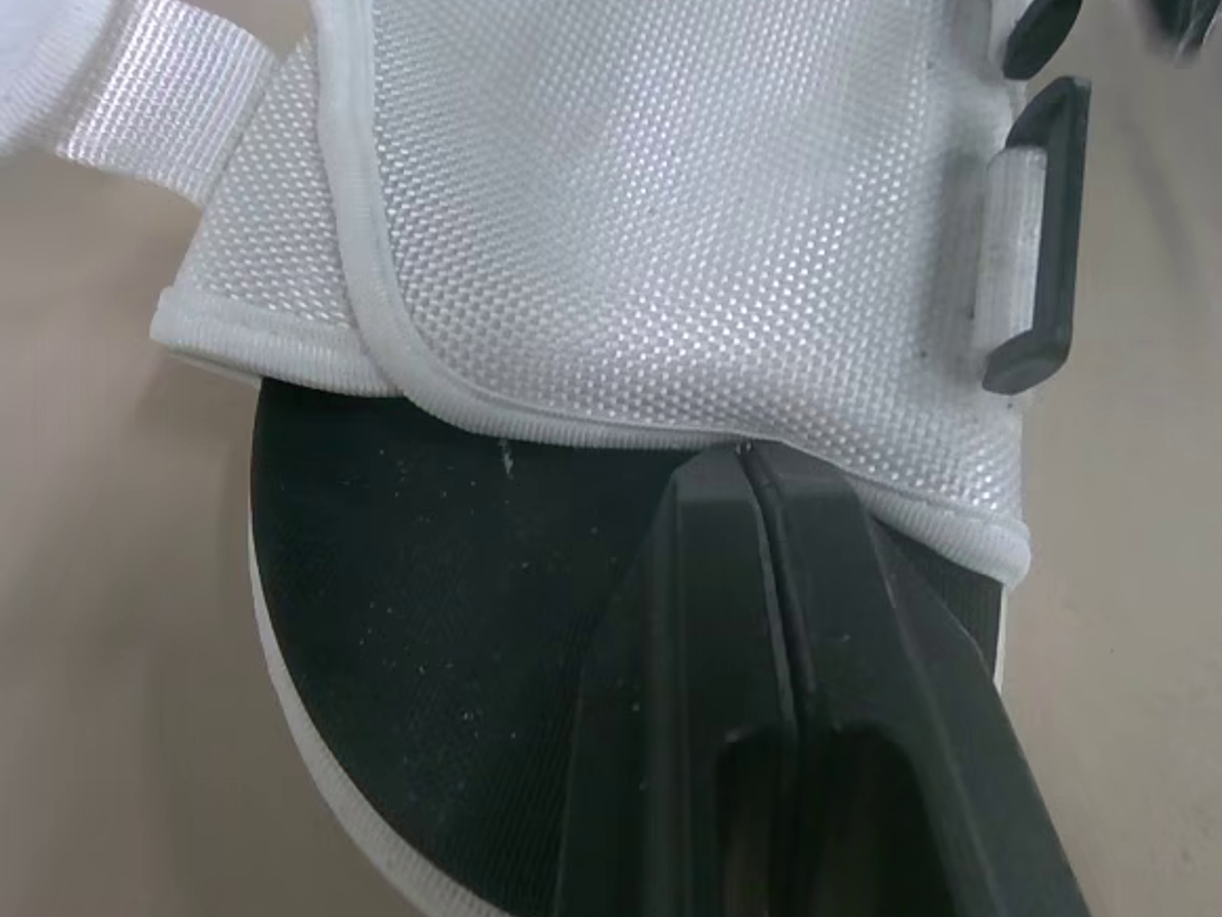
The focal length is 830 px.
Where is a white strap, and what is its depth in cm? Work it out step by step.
Location: (171, 87)
Edges: (120, 171), (204, 11)
Apparent size = sqrt((204 - 120)^2 + (171 - 11)^2) = 181 px
Real size: about 2.4 cm
Distance from the camera = focal length * real size / apparent size = 830 * 2.4 / 181 = 11.0 cm
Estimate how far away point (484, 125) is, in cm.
10.6
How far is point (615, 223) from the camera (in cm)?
10.1
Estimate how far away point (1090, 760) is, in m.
0.106
